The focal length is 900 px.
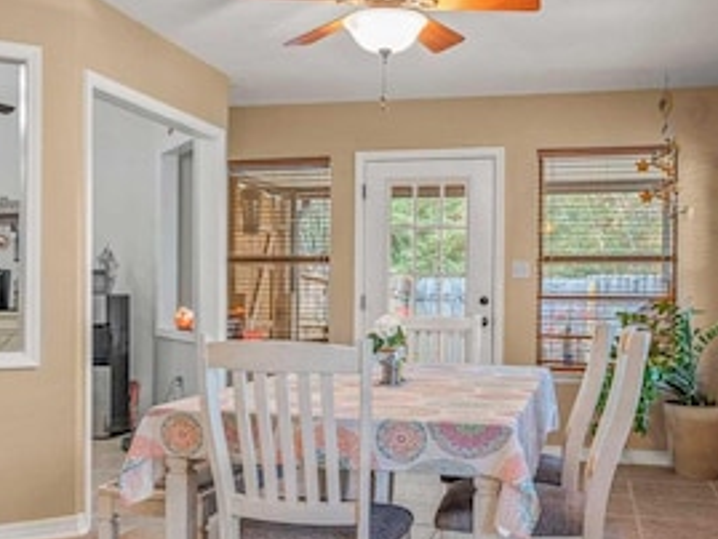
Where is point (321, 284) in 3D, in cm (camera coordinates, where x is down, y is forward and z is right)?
(11, 631, -27)

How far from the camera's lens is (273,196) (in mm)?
6450

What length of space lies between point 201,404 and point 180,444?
248mm

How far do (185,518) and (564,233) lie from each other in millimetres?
4057

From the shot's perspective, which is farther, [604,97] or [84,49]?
[604,97]

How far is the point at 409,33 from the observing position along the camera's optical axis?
3220 millimetres

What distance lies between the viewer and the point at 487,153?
604cm

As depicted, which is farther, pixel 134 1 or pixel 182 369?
pixel 182 369

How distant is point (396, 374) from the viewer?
3198 millimetres

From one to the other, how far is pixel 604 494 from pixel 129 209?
5.00 meters

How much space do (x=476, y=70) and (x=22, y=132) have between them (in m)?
2.72

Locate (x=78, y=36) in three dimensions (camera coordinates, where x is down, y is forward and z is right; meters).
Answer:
(-1.04, 4.01, -1.25)

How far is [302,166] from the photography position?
6367 millimetres

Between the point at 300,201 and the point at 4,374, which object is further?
the point at 300,201

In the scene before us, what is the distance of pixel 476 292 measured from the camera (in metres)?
6.06

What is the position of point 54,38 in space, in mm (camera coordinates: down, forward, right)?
(-1013, 3951, -1340)

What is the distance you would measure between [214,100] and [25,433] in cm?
253

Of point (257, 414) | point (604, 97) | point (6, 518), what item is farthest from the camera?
point (604, 97)

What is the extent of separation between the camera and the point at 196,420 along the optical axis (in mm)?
2509

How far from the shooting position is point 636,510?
14.8ft

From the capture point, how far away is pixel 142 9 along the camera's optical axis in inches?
170

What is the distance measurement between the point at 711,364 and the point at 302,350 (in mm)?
4261

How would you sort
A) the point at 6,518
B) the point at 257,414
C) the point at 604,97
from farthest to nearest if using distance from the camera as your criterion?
the point at 604,97, the point at 6,518, the point at 257,414
